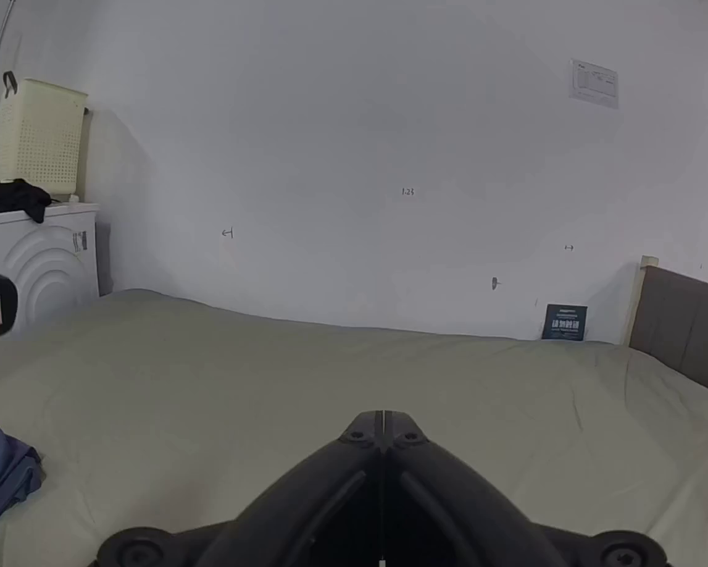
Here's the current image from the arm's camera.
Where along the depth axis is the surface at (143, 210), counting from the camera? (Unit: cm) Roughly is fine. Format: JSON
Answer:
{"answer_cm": 129}
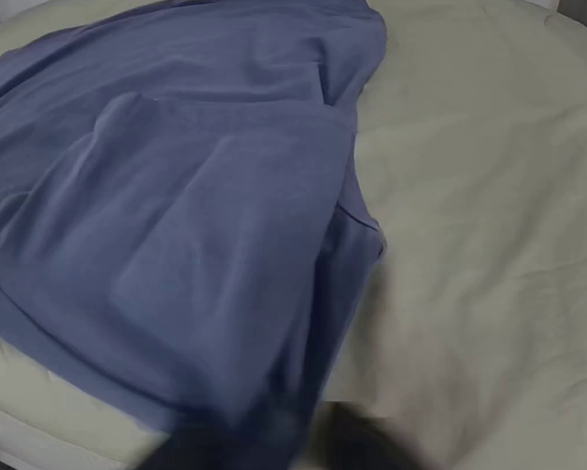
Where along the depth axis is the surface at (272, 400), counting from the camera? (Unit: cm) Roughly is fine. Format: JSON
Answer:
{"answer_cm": 11}
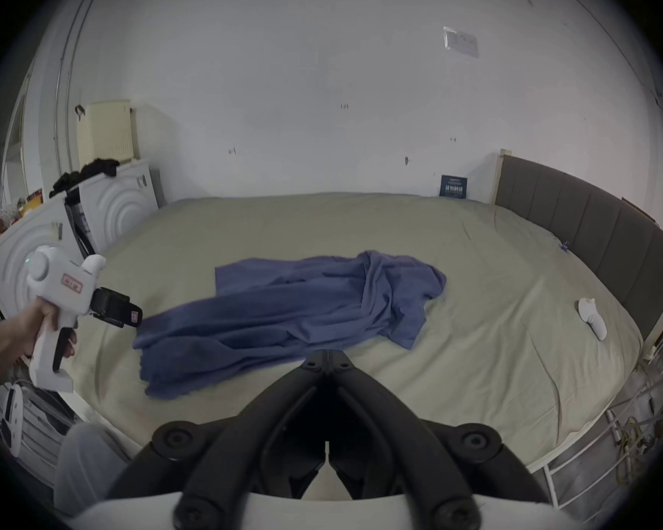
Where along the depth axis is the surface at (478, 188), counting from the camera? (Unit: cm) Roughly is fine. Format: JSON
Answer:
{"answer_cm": 107}
